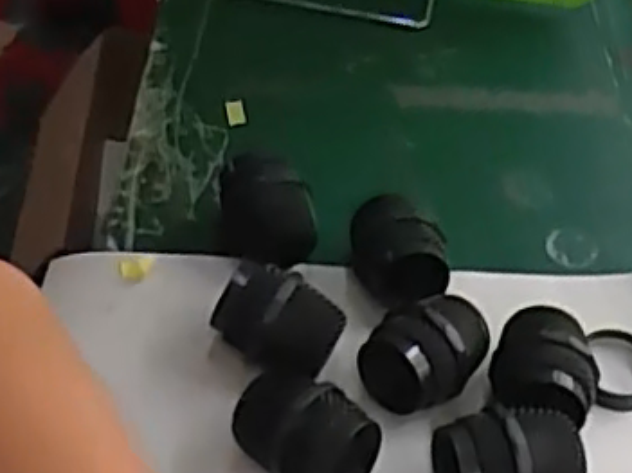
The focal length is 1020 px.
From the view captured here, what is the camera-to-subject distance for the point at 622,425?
19.54 inches

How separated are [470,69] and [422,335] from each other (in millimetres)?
263

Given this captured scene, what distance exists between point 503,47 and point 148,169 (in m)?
0.26

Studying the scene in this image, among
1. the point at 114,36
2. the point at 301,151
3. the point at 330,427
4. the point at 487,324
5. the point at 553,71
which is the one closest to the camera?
the point at 330,427

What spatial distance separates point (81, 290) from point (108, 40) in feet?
2.91

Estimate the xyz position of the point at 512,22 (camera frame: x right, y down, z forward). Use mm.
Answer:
(138, -151, 720)

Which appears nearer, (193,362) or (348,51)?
(193,362)

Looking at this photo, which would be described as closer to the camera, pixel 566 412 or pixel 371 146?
pixel 566 412

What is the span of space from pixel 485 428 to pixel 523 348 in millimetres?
52

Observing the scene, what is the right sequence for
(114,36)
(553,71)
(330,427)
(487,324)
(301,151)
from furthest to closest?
(114,36) > (553,71) > (301,151) > (487,324) > (330,427)

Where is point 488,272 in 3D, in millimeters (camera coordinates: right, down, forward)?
(94, 19, 562)

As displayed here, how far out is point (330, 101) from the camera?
25.51 inches

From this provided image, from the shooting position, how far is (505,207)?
593mm

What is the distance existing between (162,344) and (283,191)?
0.10 m

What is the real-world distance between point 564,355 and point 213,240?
7.62 inches

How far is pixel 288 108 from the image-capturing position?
0.65 metres

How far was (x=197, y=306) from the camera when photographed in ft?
1.70

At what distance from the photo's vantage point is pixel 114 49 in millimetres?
1362

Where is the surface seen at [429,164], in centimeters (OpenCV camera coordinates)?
(6.8, -4.4, 61.6)

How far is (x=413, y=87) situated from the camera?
0.66 m

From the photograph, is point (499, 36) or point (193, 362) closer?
point (193, 362)

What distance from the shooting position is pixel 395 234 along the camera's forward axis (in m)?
0.52

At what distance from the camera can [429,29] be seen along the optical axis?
70.4cm
